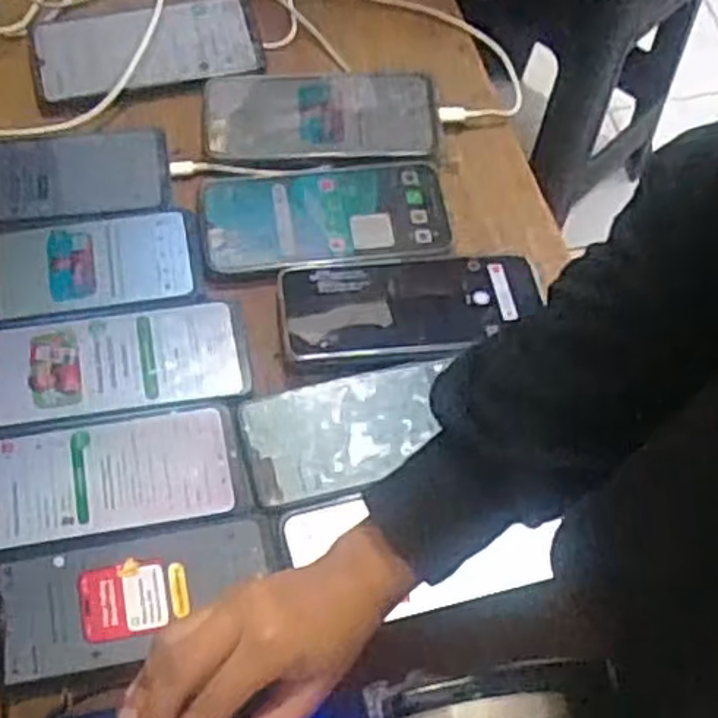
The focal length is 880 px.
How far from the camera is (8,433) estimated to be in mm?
513

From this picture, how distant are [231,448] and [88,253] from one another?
0.173m

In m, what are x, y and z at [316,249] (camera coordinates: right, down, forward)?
(-0.029, -0.074, 0.601)

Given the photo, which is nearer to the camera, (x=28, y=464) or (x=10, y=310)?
(x=28, y=464)

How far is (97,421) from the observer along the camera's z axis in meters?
0.524

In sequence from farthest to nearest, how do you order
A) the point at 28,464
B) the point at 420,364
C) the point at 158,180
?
1. the point at 158,180
2. the point at 420,364
3. the point at 28,464

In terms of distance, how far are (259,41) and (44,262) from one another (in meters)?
0.251

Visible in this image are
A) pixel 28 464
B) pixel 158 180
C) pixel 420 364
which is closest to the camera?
pixel 28 464

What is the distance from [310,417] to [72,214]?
0.223 m

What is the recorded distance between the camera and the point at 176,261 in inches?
23.11

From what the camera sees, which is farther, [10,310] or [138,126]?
[138,126]

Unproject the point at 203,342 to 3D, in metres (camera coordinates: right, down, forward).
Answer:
(-0.100, -0.010, 0.563)

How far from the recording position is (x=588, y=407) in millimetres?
406

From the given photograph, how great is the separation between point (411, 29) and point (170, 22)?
0.191m

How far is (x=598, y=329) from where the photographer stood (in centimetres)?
40.5

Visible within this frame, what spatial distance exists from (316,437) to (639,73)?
4.029 ft

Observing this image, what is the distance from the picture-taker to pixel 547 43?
129.9 cm

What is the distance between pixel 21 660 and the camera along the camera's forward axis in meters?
0.449

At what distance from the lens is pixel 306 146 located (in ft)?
2.114

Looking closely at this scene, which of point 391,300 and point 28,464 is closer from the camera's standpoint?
point 28,464

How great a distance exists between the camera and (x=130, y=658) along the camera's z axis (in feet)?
1.511

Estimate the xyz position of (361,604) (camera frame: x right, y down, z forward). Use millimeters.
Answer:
(2, 115, 403)

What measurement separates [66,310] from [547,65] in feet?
3.200
